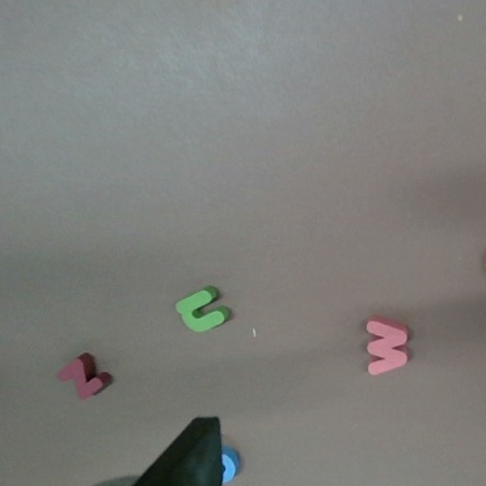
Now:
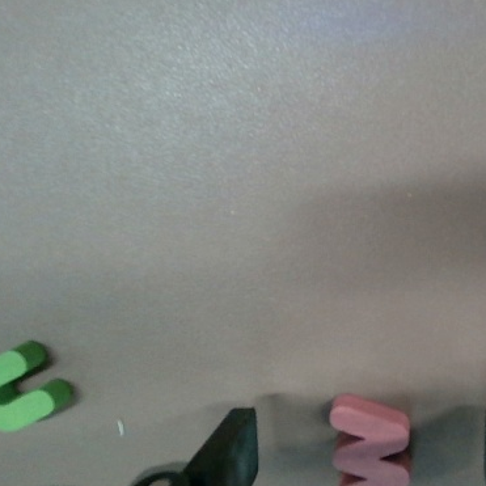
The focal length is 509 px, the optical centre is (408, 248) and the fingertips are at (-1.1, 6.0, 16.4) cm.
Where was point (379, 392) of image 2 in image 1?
[391, 313]
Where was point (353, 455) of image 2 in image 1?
[377, 346]
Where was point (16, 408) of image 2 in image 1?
[204, 319]
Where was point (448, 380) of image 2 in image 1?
[428, 308]
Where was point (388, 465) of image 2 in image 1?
[396, 351]
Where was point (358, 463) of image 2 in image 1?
[380, 350]
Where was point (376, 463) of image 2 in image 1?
[390, 350]
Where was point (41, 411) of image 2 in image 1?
[216, 322]
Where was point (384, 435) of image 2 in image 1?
[394, 336]
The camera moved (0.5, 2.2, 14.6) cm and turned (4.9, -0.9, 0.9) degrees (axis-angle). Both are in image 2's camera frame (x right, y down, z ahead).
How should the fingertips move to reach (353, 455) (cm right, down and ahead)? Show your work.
Same point in image 1: (377, 346)
Lens distortion: small
Without the rotation = (377, 346) rotated by (-4.9, 0.9, -0.9) degrees = (386, 392)
Shift in y = 392 - 455 = -63 px
Pixels from centre = 392 - 248 = 144 px
Depth = (focal length · move down - pixels from centre · move ahead) / shift = (509 · 2.2 - 144 · 14.6) / (-63) = (1119.8 - 2102.4) / (-63) = -982.6 / (-63) = 15.6 cm
Right of the camera = (x - centre x) · depth / focal length = (353 - 408) · 15.6 / 509 = -1.7 cm
Down from the camera = (y - centre y) · depth / focal length = (455 - 248) · 15.6 / 509 = 6.3 cm
From the fingertips = (right, down, depth) - fingertips = (-1.7, 6.3, 15.6) - (-1.1, 6.0, 16.4) = (-0.6, 0.3, -0.8) cm
Would the fingertips close on that exact spot? yes
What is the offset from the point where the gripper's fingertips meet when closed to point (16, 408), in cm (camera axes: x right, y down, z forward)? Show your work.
Same point in image 1: (204, 319)
Lens distortion: small
Without the rotation = (204, 319) rotated by (-4.9, 0.9, -0.9) degrees = (212, 367)
Shift in x = 212 - 16 = 196 px
Pixels from centre = 212 - 408 = -196 px
Depth = (focal length · move right - pixels from centre · move ahead) / shift = (509 · 0.5 - (-196) · 14.6) / 196 = (254.5 - (-2861.6)) / 196 = 3116.1 / 196 = 15.9 cm
Right of the camera ≈ -12.4 cm
Down from the camera ≈ 5.1 cm
From the fingertips = (right, down, depth) - fingertips = (-12.4, 5.1, 15.9) - (-1.1, 6.0, 16.4) = (-11.3, -0.9, -0.5) cm
Would the fingertips close on that exact spot? no
